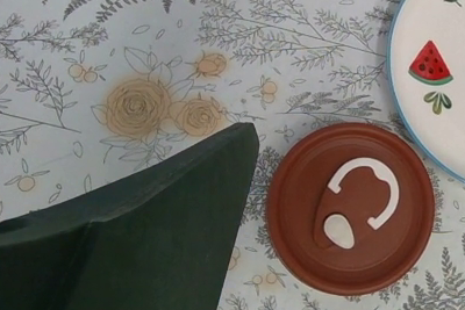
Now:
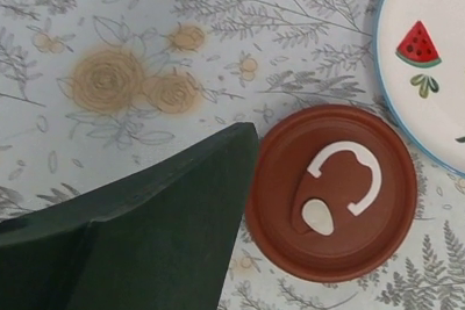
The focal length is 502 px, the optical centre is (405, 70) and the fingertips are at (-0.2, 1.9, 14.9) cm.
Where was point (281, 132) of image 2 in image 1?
[302, 151]
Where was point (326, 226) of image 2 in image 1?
[347, 240]
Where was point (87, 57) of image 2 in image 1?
[119, 85]
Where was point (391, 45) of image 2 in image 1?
[404, 65]
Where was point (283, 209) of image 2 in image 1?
[305, 224]
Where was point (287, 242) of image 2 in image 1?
[310, 256]
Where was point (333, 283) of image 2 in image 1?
[355, 296]
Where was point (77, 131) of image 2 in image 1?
[110, 155]
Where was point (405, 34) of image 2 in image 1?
[416, 53]
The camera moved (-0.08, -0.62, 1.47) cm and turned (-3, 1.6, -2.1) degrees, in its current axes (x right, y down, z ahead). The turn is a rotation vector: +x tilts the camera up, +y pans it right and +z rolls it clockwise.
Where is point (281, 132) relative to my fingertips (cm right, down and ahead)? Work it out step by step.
Match in image 1: (302, 151)
Lens distortion: small, but the point shifts too little to triangulate reliably
Estimated depth ≈ 32.5 cm
Right of the camera = (x - centre x) · depth / focal length = (281 - 405) · 32.5 / 502 = -8.0 cm
Down from the camera = (y - centre y) · depth / focal length = (132 - 70) · 32.5 / 502 = 4.0 cm
Offset = (right, down, depth) - fingertips = (-8.0, 4.0, 32.5) - (-0.2, 1.9, 14.9) = (-7.8, 2.1, 17.6) cm
Between the fingers? no
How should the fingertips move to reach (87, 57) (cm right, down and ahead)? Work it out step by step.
Match in image 1: (119, 85)
Lens distortion: small
Corrected for the turn = (119, 85) rotated by (3, -1.6, 2.1) degrees = (100, 48)
Shift in x = 100 - 87 = 13 px
Pixels from centre = 100 - 405 = -305 px
Depth = (focal length · move right - pixels from centre · move ahead) / shift = (502 · (-0.08) - (-305) · 1.47) / 13 = (-40.16 - (-448.35)) / 13 = 408.19 / 13 = 31.4 cm
Right of the camera ≈ -20.1 cm
Down from the camera ≈ -0.8 cm
Offset = (right, down, depth) - fingertips = (-20.1, -0.8, 31.4) - (-0.2, 1.9, 14.9) = (-19.9, -2.7, 16.5) cm
Between the fingers? no
